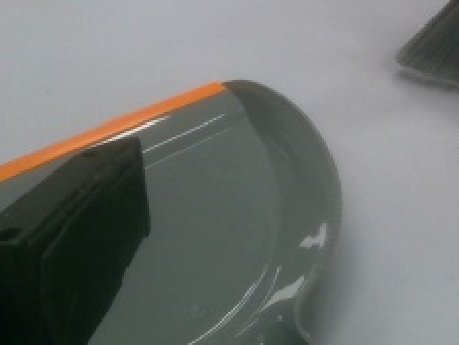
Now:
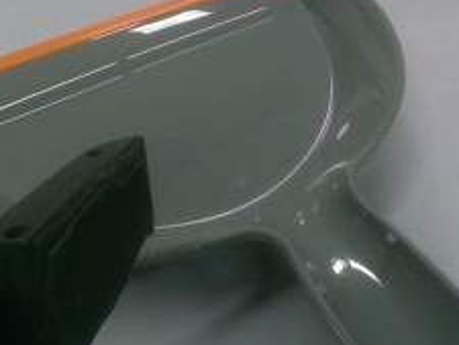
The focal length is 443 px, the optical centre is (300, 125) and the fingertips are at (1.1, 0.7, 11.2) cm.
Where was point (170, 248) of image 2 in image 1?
out of view
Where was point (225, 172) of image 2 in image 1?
[179, 302]
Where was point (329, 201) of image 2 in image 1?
[275, 335]
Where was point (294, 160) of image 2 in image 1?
[242, 289]
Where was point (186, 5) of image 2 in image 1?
[148, 118]
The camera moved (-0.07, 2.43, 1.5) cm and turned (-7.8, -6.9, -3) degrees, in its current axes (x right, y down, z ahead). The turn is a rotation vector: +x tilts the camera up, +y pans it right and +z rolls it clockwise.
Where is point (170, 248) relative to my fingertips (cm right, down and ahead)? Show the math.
Match in image 1: out of view, so can't triangulate
Depth by eye ≈ 14.2 cm
Right of the camera = (x - centre x) * depth / focal length = (170 - 300) * 14.2 / 443 = -4.2 cm
Down from the camera = (y - centre y) * depth / focal length = (248 - 125) * 14.2 / 443 = 3.9 cm
Offset = (right, down, depth) - fingertips = (-4.2, 3.9, 14.2) - (1.1, 0.7, 11.2) = (-5.3, 3.2, 3.0) cm
Between the fingers? no
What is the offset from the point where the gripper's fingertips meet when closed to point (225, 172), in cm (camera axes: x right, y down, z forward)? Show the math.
Match in image 1: (179, 302)
Lens distortion: small
Without the rotation = (179, 302) rotated by (7.8, 6.9, 3) degrees = (232, 227)
Shift in y = 227 - 172 = 55 px
Pixels from centre = 227 - 125 = 102 px
Depth = (focal length * move down - pixels from centre * move ahead) / shift = (443 * 2.43 - 102 * 1.5) / 55 = (1076.49 - 153) / 55 = 923.49 / 55 = 16.8 cm
Right of the camera = (x - centre x) * depth / focal length = (225 - 300) * 16.8 / 443 = -2.8 cm
Down from the camera = (y - centre y) * depth / focal length = (172 - 125) * 16.8 / 443 = 1.8 cm
Offset = (right, down, depth) - fingertips = (-2.8, 1.8, 16.8) - (1.1, 0.7, 11.2) = (-3.9, 1.1, 5.6) cm
Between the fingers? no
